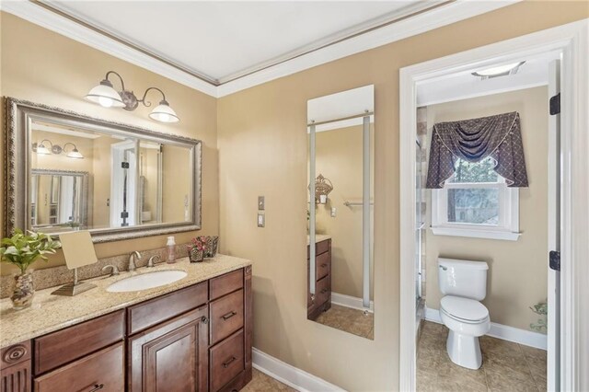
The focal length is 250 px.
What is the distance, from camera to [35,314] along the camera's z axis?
1087 mm

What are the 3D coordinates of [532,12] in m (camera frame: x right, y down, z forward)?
(1.16, -0.89, 1.21)

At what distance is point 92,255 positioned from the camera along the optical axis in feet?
4.67

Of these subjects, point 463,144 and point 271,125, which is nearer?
point 271,125

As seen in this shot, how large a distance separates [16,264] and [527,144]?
3.81m

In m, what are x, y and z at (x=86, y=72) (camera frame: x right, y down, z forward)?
(-1.32, -0.79, 1.58)

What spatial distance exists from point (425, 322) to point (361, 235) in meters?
1.96

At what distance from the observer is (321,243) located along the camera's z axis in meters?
1.87

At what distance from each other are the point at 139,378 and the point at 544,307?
3.11m

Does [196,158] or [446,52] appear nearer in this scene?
[446,52]

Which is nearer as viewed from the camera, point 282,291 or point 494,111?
point 282,291

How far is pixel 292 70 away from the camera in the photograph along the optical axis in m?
1.94

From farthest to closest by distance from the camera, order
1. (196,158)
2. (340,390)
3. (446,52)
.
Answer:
1. (196,158)
2. (340,390)
3. (446,52)

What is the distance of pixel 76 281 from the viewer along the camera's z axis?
52.7 inches

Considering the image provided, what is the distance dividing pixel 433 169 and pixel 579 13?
5.55 ft

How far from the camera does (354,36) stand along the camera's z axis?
1.64 meters

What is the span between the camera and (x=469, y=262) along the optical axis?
2508 millimetres

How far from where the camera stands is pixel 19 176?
1.34m

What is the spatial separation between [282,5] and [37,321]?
1.91 meters

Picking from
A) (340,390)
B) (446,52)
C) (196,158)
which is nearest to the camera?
(446,52)

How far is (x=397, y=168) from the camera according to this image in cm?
155

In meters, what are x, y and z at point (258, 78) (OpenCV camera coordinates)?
(-0.31, -0.99, 2.11)

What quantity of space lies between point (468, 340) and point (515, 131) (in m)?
1.97
